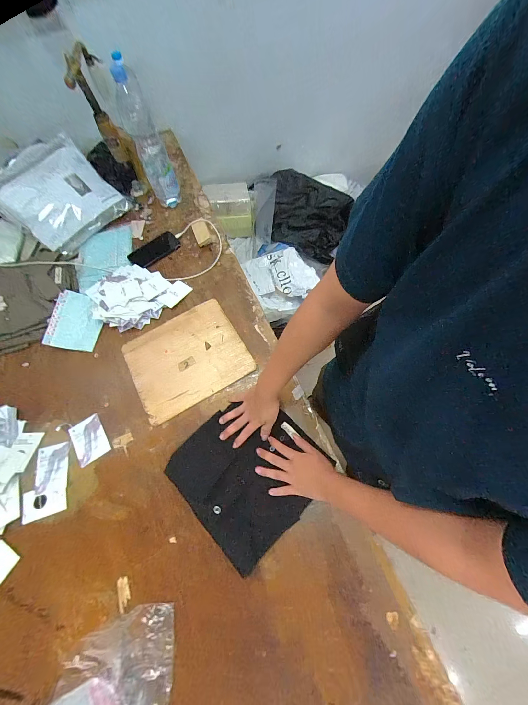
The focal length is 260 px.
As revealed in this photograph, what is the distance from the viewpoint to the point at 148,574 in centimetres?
50.0

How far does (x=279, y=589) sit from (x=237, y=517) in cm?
14.4

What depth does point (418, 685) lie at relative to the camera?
429 millimetres

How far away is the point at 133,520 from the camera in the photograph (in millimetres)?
537

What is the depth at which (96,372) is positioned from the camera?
67.1cm

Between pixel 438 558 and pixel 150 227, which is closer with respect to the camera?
pixel 438 558

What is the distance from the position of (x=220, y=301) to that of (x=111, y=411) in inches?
15.47

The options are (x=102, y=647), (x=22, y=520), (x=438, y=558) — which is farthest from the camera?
(x=22, y=520)

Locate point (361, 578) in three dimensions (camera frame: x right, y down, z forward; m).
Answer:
(0.183, 0.423, 0.487)

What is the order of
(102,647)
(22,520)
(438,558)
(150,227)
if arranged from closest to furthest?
(438,558) < (102,647) < (22,520) < (150,227)

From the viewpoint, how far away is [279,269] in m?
1.069

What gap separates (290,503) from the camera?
53.0 centimetres

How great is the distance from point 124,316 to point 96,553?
52.6 centimetres

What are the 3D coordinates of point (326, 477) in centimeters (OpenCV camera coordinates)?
(11.6, 23.2, 48.1)

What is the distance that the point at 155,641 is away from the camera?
0.458m

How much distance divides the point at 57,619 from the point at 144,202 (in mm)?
1100

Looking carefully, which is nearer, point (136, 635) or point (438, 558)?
point (438, 558)

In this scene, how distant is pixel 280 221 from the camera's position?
1232 mm

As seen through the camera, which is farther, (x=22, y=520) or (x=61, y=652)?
(x=22, y=520)

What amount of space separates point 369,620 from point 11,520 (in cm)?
71.8

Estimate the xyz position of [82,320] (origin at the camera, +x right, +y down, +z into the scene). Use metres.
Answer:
(-0.492, -0.085, 0.702)

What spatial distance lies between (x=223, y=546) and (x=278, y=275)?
2.968 feet

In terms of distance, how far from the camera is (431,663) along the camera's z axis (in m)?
0.439
